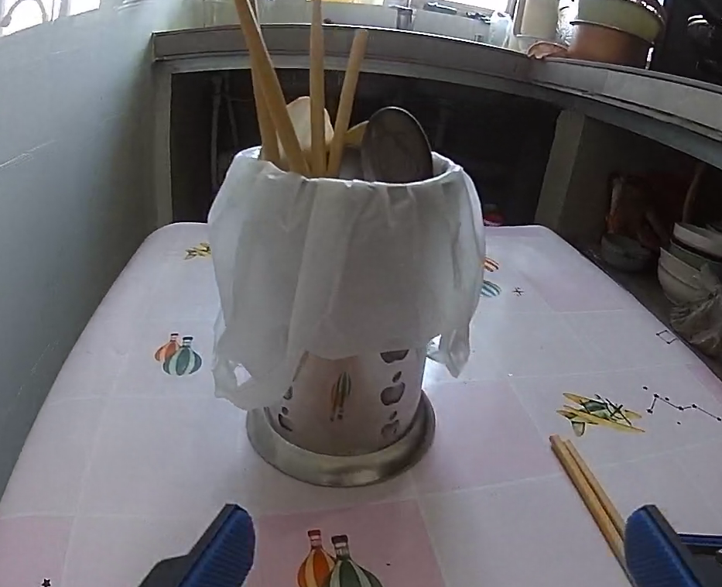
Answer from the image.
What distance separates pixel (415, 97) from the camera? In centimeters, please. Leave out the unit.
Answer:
133.4
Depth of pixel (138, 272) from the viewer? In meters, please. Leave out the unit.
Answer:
0.476
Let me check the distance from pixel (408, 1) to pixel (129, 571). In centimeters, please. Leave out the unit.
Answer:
170.0
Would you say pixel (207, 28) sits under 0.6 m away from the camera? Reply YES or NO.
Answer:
NO.
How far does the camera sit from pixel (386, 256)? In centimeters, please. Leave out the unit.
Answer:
18.7
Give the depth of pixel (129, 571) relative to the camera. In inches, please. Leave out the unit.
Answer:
7.4
